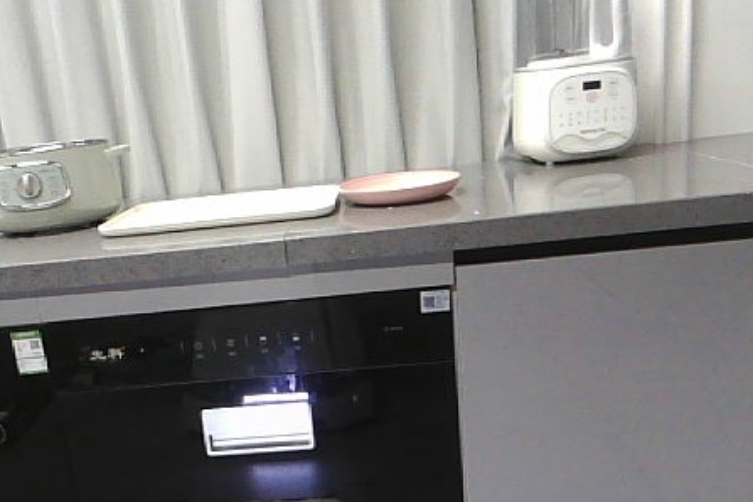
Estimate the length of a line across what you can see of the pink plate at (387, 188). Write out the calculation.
Actual size ≈ 17.9 cm
Edge pixels: (341, 194), (456, 181)
Apparent size = sqrt((456 - 341)^2 + (194 - 181)^2) = 116 px
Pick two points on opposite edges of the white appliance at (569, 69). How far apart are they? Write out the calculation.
Actual size ≈ 19.8 cm
Edge pixels: (516, 69), (634, 69)
Apparent size = 634 - 516 = 118 px
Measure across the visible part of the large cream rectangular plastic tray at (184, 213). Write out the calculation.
Actual size ≈ 38.1 cm
Edge pixels: (102, 222), (335, 198)
Apparent size = sqrt((335 - 102)^2 + (222 - 198)^2) = 234 px
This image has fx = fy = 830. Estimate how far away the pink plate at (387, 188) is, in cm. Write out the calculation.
Depth = focal length * actual size / apparent size = 830 * 17.9 / 116 = 128.1 cm
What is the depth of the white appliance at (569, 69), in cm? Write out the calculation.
Depth = focal length * actual size / apparent size = 830 * 19.8 / 118 = 139.3 cm
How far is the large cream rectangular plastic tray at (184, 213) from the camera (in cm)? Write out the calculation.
Depth = focal length * actual size / apparent size = 830 * 38.1 / 234 = 135.1 cm
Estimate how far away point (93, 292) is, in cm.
118.5
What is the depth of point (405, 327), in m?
1.18
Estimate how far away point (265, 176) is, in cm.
174.2
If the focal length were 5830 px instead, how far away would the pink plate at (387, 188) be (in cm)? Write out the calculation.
Depth = focal length * actual size / apparent size = 5830 * 17.9 / 116 = 899.6 cm
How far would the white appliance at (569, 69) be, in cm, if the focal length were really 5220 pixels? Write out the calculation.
Depth = focal length * actual size / apparent size = 5220 * 19.8 / 118 = 875.9 cm
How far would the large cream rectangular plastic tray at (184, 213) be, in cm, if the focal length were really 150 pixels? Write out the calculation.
Depth = focal length * actual size / apparent size = 150 * 38.1 / 234 = 24.4 cm
